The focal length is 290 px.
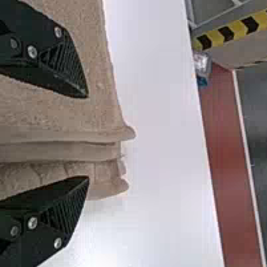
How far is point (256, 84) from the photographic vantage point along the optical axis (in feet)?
11.96

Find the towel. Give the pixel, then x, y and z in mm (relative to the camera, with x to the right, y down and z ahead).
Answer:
(47, 152), at (-67, 15, 248)

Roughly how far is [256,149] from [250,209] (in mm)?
771

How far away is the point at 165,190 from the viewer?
37.1cm

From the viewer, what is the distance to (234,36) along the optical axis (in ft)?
6.71

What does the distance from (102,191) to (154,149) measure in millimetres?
111

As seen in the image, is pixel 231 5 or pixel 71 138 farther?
pixel 231 5

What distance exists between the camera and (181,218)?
0.38 meters

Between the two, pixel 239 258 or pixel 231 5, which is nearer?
pixel 231 5

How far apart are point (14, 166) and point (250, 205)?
2890 millimetres

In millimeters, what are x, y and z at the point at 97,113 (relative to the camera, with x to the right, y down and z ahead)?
(-34, -20, 302)

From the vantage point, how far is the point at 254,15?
1.90 metres

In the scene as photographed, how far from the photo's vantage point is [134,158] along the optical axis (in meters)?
0.34

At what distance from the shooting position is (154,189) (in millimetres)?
357

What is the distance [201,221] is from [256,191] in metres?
2.82

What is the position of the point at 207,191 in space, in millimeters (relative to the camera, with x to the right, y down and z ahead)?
(118, 93, 445)

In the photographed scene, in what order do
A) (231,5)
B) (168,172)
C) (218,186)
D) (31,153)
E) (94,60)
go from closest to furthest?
(31,153)
(94,60)
(168,172)
(231,5)
(218,186)

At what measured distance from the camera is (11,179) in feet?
0.76
